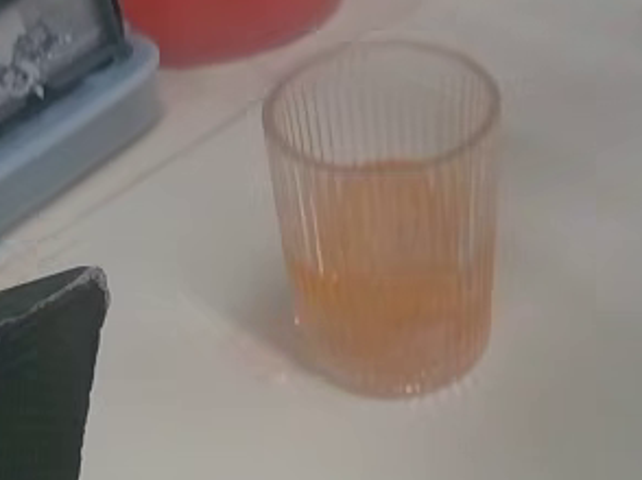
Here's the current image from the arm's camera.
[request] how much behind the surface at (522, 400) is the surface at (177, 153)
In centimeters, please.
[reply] About 12.5 centimetres.
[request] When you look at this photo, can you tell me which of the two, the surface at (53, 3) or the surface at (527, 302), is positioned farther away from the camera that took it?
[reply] The surface at (53, 3).
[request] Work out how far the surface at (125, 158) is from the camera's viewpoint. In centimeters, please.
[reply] About 40.0 centimetres.
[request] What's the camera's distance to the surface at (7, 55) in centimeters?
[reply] About 35.8 centimetres.
